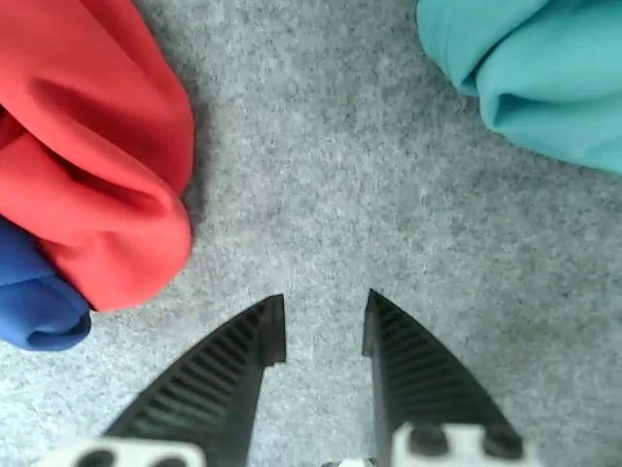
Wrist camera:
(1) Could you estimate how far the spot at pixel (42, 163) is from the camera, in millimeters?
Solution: 125
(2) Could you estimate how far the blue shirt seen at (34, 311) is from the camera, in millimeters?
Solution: 143
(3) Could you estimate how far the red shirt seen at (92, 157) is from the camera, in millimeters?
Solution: 130
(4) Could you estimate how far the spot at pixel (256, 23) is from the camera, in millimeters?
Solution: 168
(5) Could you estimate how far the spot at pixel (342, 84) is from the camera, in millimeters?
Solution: 177
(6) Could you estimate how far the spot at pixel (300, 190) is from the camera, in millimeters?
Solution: 195
